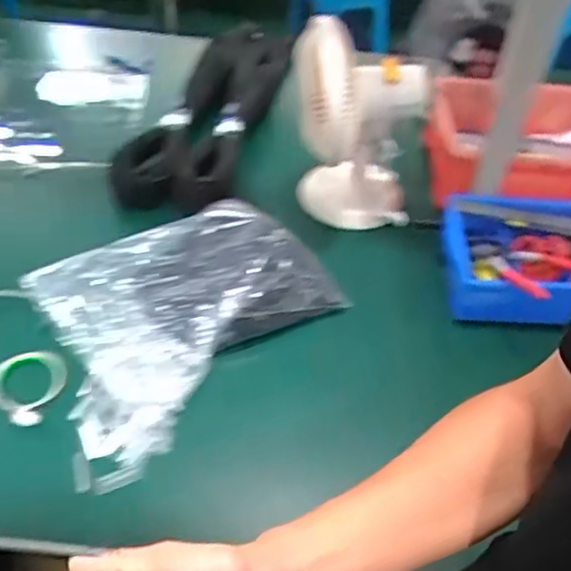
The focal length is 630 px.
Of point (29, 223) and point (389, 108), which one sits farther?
point (29, 223)

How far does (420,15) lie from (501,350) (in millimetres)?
596

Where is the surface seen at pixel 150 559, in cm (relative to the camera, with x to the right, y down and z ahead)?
(-8.6, 17.5, 40.1)

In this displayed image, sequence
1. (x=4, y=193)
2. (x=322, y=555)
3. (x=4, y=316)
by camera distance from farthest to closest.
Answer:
(x=4, y=193), (x=4, y=316), (x=322, y=555)

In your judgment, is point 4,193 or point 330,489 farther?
point 4,193

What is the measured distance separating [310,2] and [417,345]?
66.28 inches

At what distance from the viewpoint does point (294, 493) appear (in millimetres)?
902

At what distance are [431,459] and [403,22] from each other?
2238mm

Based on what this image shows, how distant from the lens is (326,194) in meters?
1.065

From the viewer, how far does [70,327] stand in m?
0.822

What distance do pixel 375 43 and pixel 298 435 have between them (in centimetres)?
180.8

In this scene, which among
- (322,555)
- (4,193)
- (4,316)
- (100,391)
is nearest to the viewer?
(322,555)

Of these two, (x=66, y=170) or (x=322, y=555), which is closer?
(x=322, y=555)

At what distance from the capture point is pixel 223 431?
2.871 ft

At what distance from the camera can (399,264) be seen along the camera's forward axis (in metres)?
1.002

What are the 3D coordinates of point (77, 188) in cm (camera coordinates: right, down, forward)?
(-35.7, -16.6, 107.7)

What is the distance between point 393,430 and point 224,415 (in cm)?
25.9

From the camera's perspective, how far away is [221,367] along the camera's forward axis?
86.1cm

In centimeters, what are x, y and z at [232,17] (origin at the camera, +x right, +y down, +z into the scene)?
(-21.6, -109.7, 256.3)

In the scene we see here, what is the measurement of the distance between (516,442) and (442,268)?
0.574m

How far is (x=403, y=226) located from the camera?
1050 mm

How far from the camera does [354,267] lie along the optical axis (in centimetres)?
97.6

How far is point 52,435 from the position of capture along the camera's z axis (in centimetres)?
77.9
